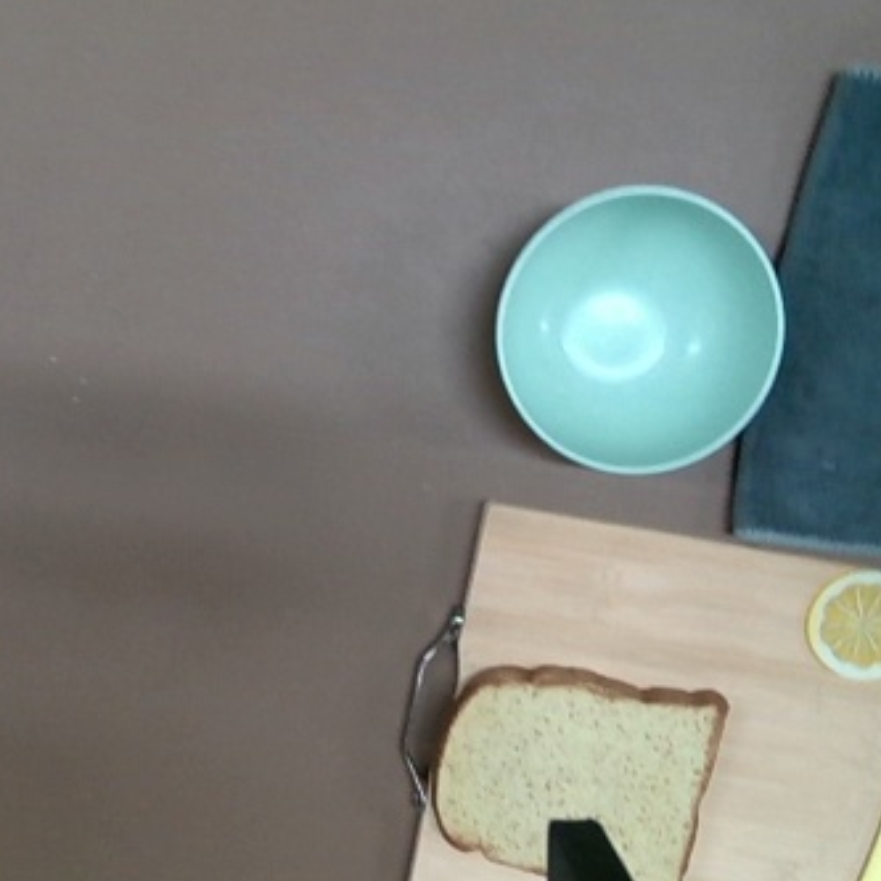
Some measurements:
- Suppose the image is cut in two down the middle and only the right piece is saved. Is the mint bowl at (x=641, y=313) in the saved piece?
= yes
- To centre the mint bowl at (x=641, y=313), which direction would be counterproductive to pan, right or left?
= left
